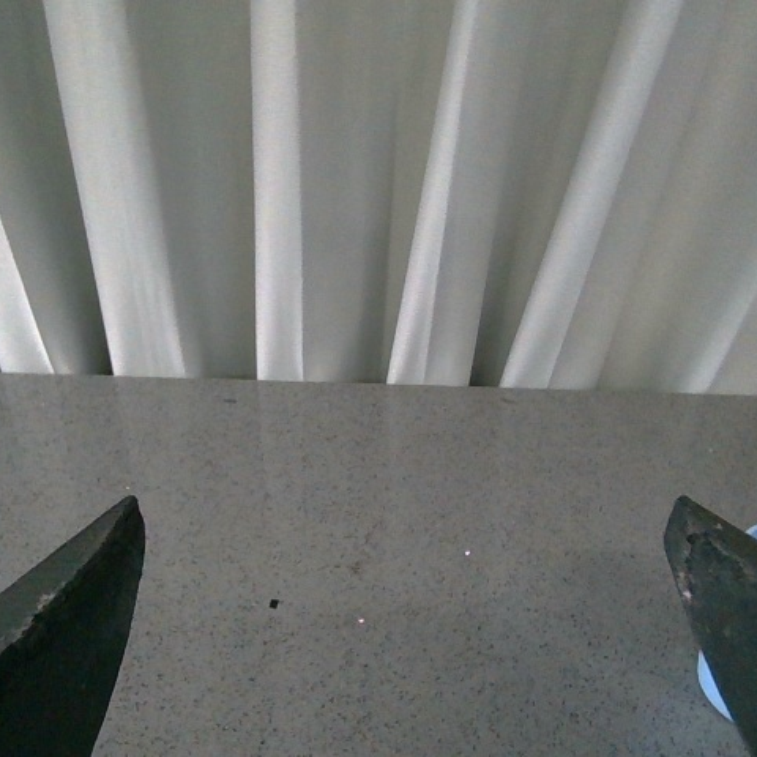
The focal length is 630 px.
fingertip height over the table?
278 mm
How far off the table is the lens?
350 mm
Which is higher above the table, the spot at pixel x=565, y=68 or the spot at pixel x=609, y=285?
The spot at pixel x=565, y=68
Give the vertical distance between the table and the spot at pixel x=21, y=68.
291 mm
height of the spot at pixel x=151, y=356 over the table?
24 mm
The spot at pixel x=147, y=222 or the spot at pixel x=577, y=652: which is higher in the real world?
The spot at pixel x=147, y=222
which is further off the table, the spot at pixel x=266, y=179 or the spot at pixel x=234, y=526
The spot at pixel x=266, y=179
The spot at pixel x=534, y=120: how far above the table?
261 mm
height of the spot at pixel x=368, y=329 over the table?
51 mm
